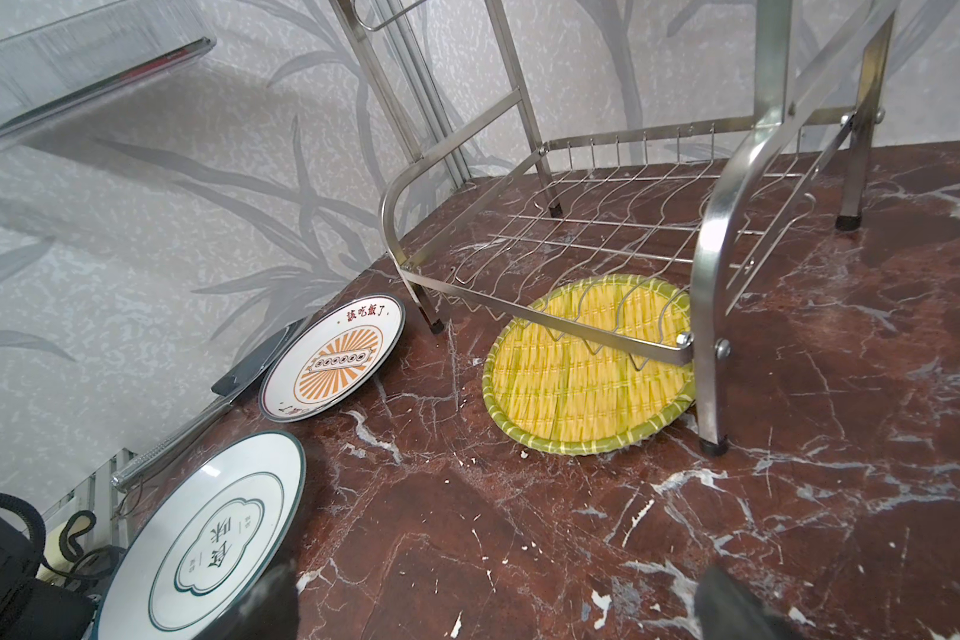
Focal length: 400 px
The approach depth from the fingertips to the dish rack at 682,220 is about 37.6 cm.
The forward offset of the plate at 209,540 from the gripper's fingertips along the gripper's axis is 20.1 cm.
In the wrist camera view, aligning the jaws with the dish rack at 682,220 takes a move of 20.7 cm to the right and 1.9 cm up.
To line up with the plate at 209,540, the gripper must shift left.
